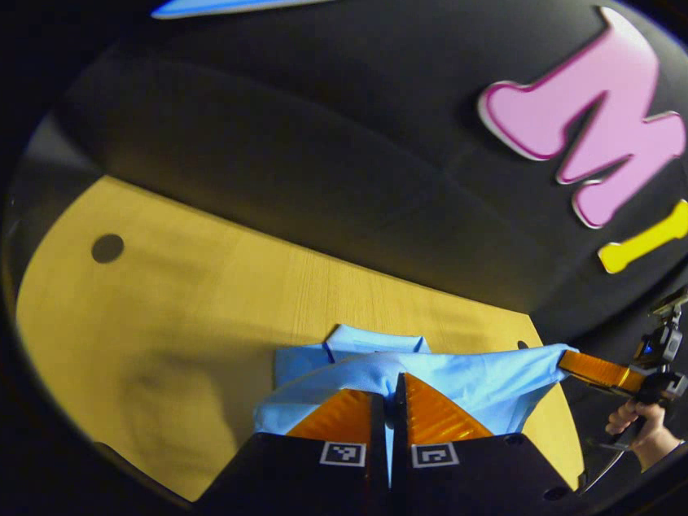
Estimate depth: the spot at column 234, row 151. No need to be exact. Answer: 9 inches
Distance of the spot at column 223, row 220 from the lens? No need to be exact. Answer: 15 inches
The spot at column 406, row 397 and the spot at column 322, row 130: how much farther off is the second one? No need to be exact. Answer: 4 inches
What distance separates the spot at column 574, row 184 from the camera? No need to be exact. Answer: 8 inches
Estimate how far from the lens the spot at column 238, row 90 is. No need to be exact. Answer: 6 inches
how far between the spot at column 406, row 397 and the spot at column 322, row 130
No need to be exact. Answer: 9 inches
